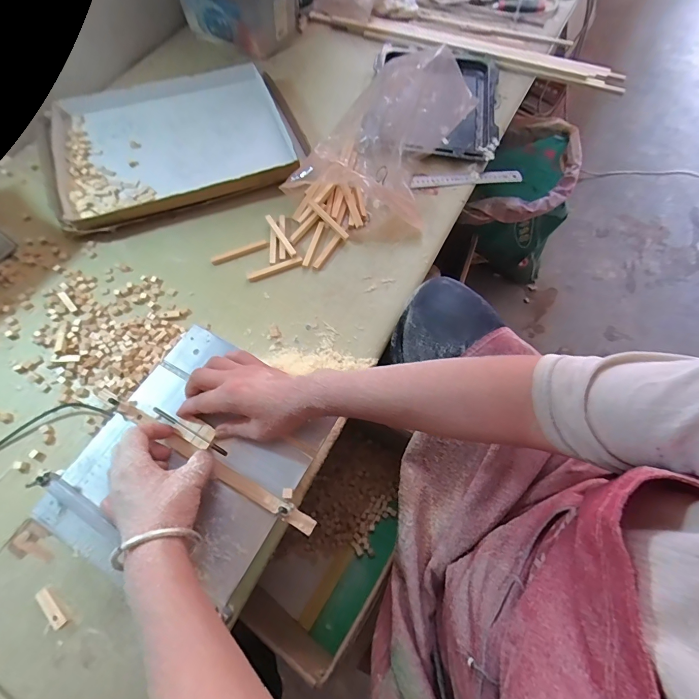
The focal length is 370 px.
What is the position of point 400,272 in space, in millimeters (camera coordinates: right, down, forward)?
(87, -132, 641)

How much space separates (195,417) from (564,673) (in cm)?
38.3

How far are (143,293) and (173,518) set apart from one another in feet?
1.351

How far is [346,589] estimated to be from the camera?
2.167ft

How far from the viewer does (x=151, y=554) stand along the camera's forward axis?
293 mm

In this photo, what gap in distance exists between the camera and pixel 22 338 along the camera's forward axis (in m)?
0.566

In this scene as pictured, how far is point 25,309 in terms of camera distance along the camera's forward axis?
1.922 feet

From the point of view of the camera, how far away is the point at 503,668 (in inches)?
10.56

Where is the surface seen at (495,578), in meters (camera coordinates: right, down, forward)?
(0.139, 0.217, 0.356)

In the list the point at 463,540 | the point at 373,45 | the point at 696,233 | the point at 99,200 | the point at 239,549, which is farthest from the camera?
the point at 696,233

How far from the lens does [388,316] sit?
0.591m

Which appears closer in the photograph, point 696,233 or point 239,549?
point 239,549

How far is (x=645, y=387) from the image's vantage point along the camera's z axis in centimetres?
25.4

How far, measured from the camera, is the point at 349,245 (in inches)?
25.83

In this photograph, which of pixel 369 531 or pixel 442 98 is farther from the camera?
pixel 442 98

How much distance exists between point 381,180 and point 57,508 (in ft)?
2.236

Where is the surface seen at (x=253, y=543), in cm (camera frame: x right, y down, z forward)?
(-9.8, 19.8, 38.3)

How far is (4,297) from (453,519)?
73.9 centimetres

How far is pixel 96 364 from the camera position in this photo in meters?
0.550

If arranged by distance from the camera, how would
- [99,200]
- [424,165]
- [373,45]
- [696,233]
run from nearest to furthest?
[99,200] < [424,165] < [373,45] < [696,233]

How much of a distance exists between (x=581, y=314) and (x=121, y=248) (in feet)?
4.843

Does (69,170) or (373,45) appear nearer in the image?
(69,170)

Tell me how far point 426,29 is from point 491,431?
42.33 inches
